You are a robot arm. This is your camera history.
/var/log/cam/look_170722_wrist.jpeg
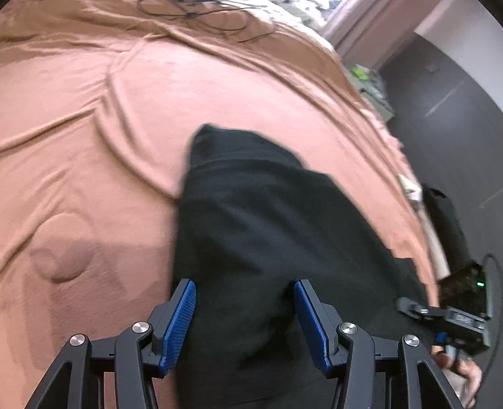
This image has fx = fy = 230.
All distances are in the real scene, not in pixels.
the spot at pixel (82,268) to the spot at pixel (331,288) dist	183 millimetres
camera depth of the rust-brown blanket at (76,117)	180 millimetres
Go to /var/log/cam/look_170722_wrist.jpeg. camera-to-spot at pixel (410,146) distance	1335 millimetres
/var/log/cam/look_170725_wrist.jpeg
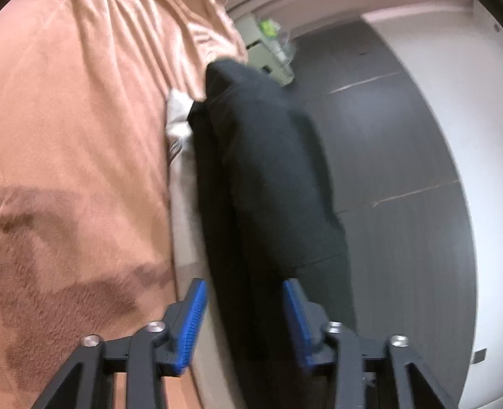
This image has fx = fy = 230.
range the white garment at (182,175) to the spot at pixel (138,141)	58 millimetres
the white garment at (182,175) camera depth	218 millimetres
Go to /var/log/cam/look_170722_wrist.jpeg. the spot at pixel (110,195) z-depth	158 millimetres
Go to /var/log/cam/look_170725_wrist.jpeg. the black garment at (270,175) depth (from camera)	160 millimetres
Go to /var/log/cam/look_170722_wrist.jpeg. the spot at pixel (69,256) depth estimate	118 millimetres
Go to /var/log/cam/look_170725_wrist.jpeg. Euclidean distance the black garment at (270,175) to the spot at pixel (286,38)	1520 millimetres
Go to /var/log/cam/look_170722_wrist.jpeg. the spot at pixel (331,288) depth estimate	154 millimetres
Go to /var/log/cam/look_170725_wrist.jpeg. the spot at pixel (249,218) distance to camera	161 millimetres
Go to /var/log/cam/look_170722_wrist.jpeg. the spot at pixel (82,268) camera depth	119 millimetres
